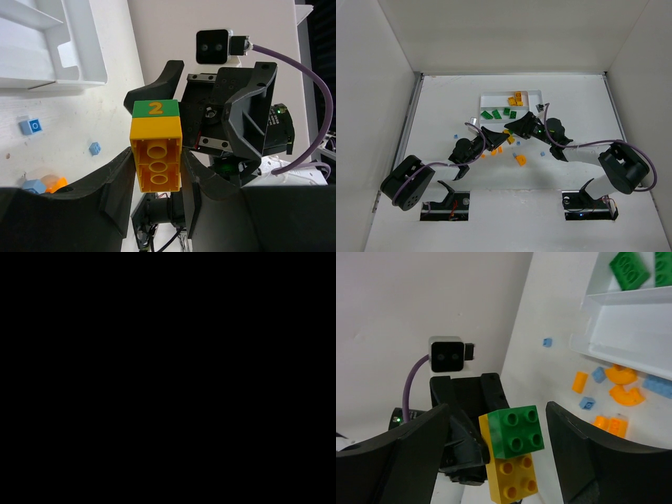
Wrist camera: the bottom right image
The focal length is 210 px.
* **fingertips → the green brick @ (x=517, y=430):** 2.2 centimetres
